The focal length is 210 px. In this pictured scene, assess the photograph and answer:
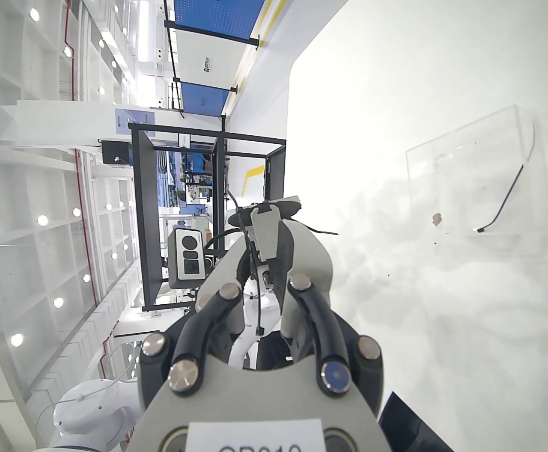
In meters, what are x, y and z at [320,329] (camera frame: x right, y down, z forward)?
(0.018, 0.036, 0.069)

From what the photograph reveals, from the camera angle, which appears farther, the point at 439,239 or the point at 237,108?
the point at 237,108

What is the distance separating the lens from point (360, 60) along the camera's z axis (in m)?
0.318

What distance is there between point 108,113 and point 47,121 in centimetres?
99.0

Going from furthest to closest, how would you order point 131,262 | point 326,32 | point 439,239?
point 131,262 → point 326,32 → point 439,239

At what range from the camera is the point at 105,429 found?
33.9cm

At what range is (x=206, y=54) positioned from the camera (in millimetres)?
2797

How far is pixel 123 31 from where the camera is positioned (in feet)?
13.040

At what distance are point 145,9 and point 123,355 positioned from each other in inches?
265.80

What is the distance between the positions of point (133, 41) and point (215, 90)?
2.608 metres

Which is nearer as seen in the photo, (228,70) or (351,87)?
(351,87)

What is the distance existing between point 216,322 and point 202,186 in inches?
159.13

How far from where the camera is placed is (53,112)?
2.471 m

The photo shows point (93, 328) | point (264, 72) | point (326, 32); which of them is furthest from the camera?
point (93, 328)

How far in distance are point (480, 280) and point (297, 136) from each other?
1.520 ft

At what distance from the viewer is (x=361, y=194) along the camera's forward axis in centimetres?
33.1

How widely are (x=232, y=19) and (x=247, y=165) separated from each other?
1.688 metres

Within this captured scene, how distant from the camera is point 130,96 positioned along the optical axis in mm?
4457

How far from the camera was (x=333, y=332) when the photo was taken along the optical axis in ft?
0.222

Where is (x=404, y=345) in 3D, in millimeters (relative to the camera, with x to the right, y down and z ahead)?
(181, 161, 260)

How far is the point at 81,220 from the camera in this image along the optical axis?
12.495ft

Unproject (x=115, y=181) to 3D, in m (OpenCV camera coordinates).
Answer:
(-3.437, -0.928, 4.608)

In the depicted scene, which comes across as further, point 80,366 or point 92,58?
point 92,58
